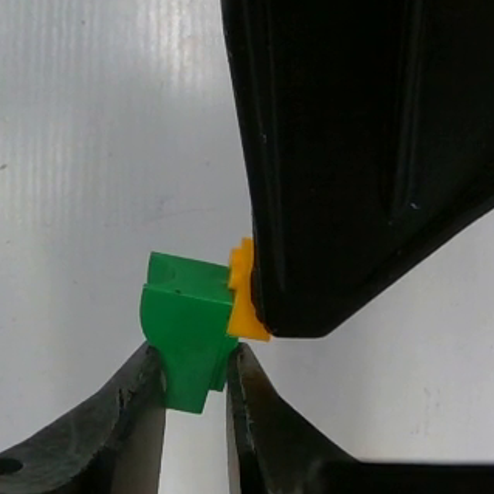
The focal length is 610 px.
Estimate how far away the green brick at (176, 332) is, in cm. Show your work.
True size ~ 1.8 cm
Endpoints: (146, 336), (226, 326)
Size in the image = sqrt((226 - 146)**2 + (336 - 326)**2) = 81 px
Distance = focal length * true size / size in the image = 610 * 1.8 / 81 = 13.6 cm
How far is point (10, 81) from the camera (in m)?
0.287
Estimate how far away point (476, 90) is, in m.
0.086
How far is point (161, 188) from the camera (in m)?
0.302
